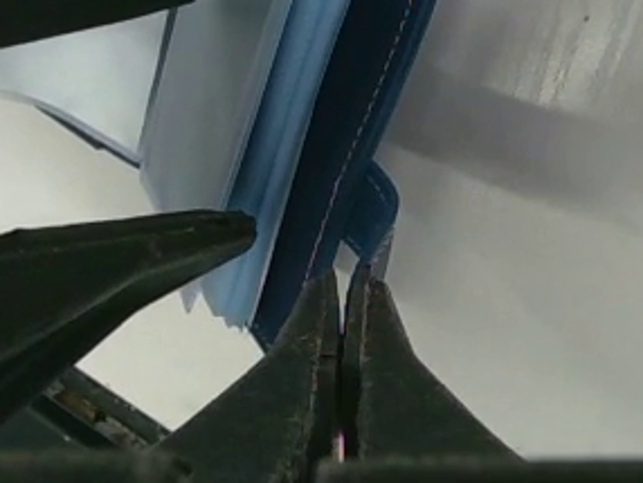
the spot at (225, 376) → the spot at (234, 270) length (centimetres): 9
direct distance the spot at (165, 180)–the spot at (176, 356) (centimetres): 8
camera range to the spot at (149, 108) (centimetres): 24
